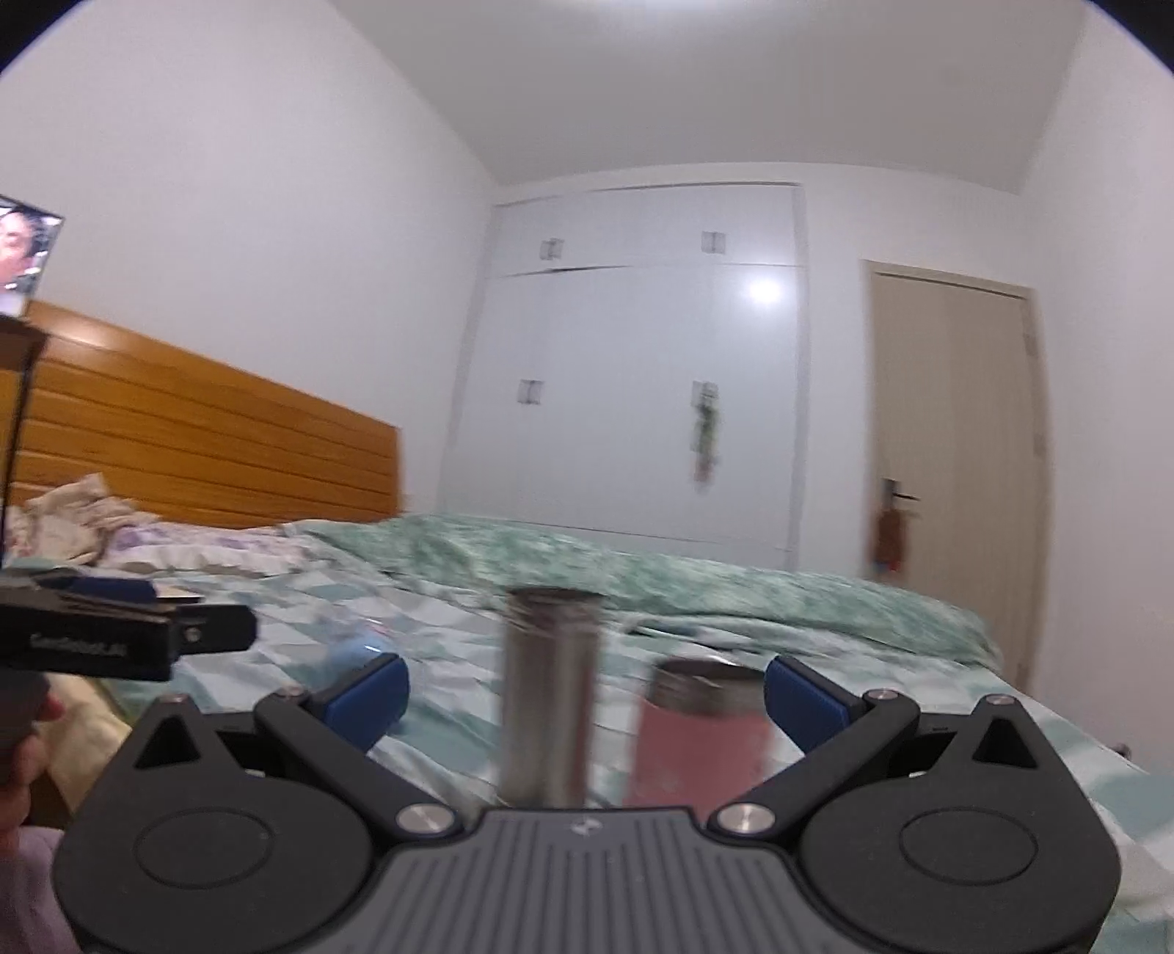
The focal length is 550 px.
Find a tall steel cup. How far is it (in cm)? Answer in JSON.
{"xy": [549, 690], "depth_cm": 30.2}
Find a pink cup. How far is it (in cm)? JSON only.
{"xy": [700, 734], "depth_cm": 27.1}
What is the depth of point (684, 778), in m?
0.27
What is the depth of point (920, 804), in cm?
5.2
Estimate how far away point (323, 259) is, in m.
1.79
